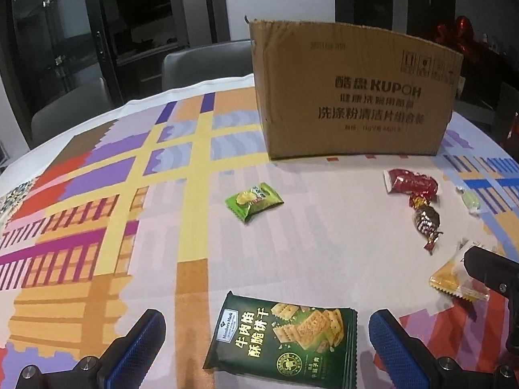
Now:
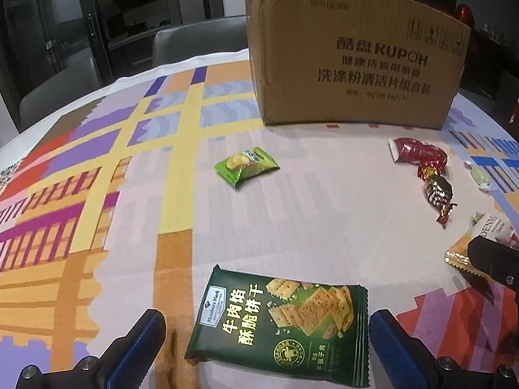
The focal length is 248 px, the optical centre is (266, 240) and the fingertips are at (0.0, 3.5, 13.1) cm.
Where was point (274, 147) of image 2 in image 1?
[279, 182]
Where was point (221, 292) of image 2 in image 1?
[233, 314]
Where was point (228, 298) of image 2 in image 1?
[240, 319]
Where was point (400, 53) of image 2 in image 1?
[395, 87]
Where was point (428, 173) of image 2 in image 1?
[418, 203]
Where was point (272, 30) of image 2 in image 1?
[276, 72]
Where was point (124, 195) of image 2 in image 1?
[143, 224]
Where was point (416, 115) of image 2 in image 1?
[411, 143]
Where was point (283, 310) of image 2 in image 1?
[285, 329]
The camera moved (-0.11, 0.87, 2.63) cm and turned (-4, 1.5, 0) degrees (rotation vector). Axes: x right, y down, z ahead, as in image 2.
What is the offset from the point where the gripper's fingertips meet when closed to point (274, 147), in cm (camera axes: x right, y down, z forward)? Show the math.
Match in image 1: (279, 182)
Lens distortion: too large to triangulate
Depth ≈ 20.9 cm
Right of the camera ≈ 0.7 cm
Down from the camera ≈ -8.3 cm
Offset = (right, down, depth) - fingertips = (0.7, -8.3, 20.9) - (0.0, 3.5, 13.1) = (0.7, -11.8, 7.8) cm
Between the fingers? no
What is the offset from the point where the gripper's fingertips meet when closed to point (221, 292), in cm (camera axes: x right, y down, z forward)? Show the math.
Match in image 1: (233, 314)
Lens distortion: small
Without the rotation = (233, 314) rotated by (4, -1.5, 0) degrees = (227, 296)
Shift in x = 227 - 221 = 6 px, too small to triangulate
Depth ≈ 11.9 cm
Right of the camera = (x - centre x) * depth / focal length = (221 - 266) * 11.9 / 248 = -2.2 cm
Down from the camera = (y - centre y) * depth / focal length = (292 - 240) * 11.9 / 248 = 2.5 cm
Offset = (right, down, depth) - fingertips = (-2.2, 2.5, 11.9) - (0.0, 3.5, 13.1) = (-2.2, -1.0, -1.2) cm
Between the fingers? maybe
